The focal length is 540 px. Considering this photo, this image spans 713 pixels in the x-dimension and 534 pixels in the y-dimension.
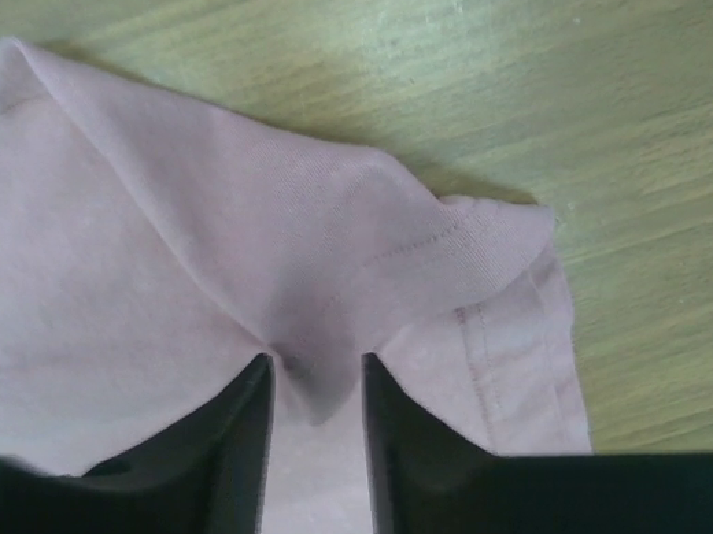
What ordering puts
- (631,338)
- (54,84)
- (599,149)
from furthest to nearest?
(631,338)
(599,149)
(54,84)

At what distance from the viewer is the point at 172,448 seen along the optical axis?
0.082 meters

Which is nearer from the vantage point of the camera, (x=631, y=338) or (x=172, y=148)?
(x=172, y=148)

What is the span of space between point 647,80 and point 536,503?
16.9 centimetres

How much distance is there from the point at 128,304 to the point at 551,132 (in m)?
0.143

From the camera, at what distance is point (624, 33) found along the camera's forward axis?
0.161 metres

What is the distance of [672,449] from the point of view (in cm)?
20.6

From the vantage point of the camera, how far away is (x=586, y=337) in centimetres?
18.9

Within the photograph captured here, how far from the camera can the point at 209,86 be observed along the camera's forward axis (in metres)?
0.156

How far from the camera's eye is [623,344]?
191 millimetres

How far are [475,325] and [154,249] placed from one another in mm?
106

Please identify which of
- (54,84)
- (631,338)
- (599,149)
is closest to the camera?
(54,84)

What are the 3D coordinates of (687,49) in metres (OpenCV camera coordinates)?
(0.097, -0.064, 0.163)

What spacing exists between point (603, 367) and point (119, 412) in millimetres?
173

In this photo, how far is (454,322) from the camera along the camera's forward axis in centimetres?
17.8

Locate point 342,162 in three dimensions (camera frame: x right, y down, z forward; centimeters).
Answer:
(-0.4, -3.0, 15.6)

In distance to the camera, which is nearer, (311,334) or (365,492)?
(311,334)

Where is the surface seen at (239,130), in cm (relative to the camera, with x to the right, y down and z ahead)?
(-3.4, -3.9, 15.6)

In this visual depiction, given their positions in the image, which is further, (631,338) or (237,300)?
(631,338)

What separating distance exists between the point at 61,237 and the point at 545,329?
0.160m

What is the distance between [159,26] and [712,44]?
0.160 metres

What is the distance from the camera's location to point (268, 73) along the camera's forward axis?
15.6cm

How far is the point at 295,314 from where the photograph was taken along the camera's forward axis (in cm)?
17.2
